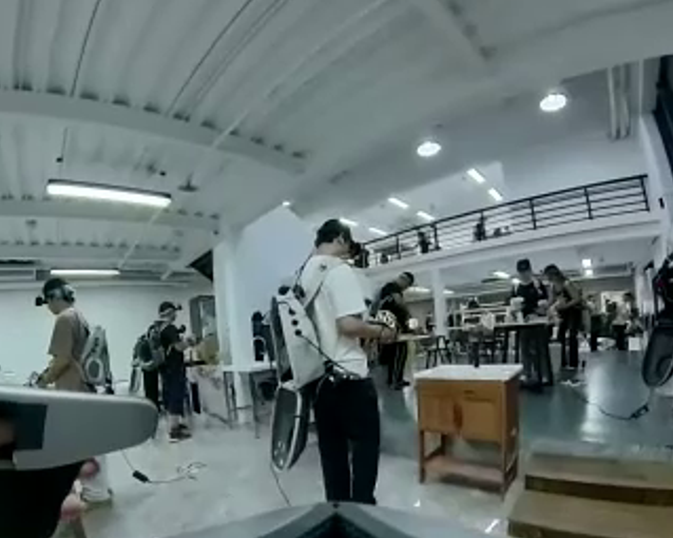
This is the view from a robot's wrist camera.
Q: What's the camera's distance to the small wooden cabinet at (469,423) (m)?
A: Somewhere near 1.60 m.
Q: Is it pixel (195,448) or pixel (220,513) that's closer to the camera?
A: Pixel (220,513) is nearer the lens.
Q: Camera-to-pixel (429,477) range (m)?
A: 1.80 m or so.
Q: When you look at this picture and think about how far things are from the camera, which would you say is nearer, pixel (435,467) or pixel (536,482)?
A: I'd say pixel (536,482).
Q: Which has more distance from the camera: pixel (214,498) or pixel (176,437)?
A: Pixel (176,437) lies farther out.
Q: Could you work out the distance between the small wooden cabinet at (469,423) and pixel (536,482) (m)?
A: That's roughly 0.51 m.
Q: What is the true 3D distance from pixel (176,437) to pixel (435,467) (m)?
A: I get 2.84 m.
